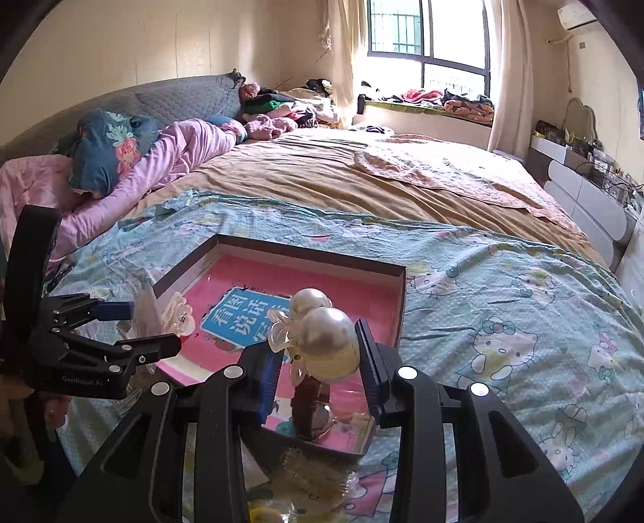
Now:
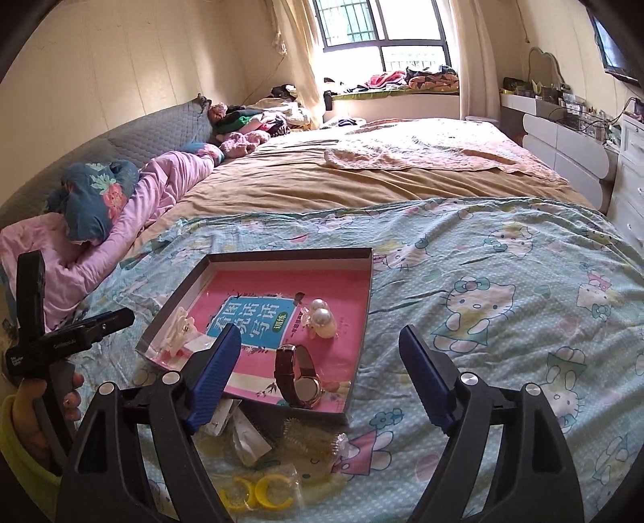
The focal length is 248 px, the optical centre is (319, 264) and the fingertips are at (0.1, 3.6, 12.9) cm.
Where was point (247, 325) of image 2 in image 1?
[251, 325]
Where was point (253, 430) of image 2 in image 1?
[247, 456]
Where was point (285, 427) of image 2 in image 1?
[285, 457]
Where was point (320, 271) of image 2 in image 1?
[341, 279]
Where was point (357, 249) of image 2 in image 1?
[386, 264]
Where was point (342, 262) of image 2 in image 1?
[368, 275]
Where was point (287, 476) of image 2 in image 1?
[283, 512]
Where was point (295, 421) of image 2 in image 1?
[298, 452]
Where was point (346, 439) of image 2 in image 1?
[356, 479]
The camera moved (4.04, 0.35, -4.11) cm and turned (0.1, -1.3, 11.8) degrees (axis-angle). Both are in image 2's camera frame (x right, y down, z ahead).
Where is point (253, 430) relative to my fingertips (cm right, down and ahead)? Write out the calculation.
Match in image 1: (247, 456)
Lens distortion: too large to triangulate
Depth by eye ≈ 18.2 cm
Right of the camera ≈ -6.0 cm
Down from the camera ≈ 15.2 cm
From the fingertips = (right, down, depth) − fingertips = (-6.0, 15.2, 18.2) − (0.1, 3.6, 12.9) = (-6.1, 11.6, 5.3) cm
Is that point where the fingertips would close? no
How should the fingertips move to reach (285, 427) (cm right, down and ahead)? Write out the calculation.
Match in image 1: (285, 457)
Lens distortion: too large to triangulate
Depth by eye ≈ 19.2 cm
Right of the camera ≈ -3.2 cm
Down from the camera ≈ 15.2 cm
From the fingertips = (right, down, depth) − fingertips = (-3.2, 15.2, 19.2) − (0.1, 3.6, 12.9) = (-3.3, 11.6, 6.3) cm
Is that point where the fingertips would close? no
